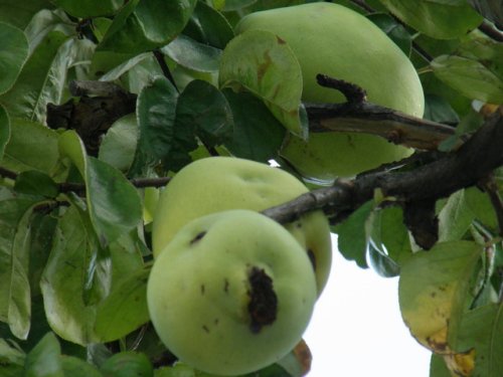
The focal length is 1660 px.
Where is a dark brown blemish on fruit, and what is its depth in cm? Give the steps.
Location: (261, 300)
Opposite edges: (260, 268), (260, 331)
Span in pixels = 331 - 268 = 63 px
True span ≈ 2.2 cm
Distance from the camera = focal length * true span / span in pixels = 1660 * 2.2 / 63 = 58.0 cm
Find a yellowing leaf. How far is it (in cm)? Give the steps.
Location: (437, 292)
Opposite edges: (422, 344), (452, 241)
Span in pixels = sqrt((452 - 422)^2 + (344 - 241)^2) = 107 px
True span ≈ 4.7 cm
Distance from the camera = focal length * true span / span in pixels = 1660 * 4.7 / 107 = 72.9 cm
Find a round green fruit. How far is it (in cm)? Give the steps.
Location: (238, 193)
Opposite edges: (166, 187), (329, 227)
Span in pixels = sqrt((329 - 166)^2 + (227 - 187)^2) = 168 px
True span ≈ 6.9 cm
Distance from the camera = focal length * true span / span in pixels = 1660 * 6.9 / 168 = 68.2 cm
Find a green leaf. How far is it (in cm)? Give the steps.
Location: (74, 279)
Opposite edges: (73, 342), (74, 205)
Span in pixels = sqrt((74 - 73)^2 + (342 - 205)^2) = 137 px
True span ≈ 6.7 cm
Distance from the camera = focal length * true span / span in pixels = 1660 * 6.7 / 137 = 81.2 cm
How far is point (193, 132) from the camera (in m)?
0.79
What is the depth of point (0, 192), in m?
0.82
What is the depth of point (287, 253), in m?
0.61
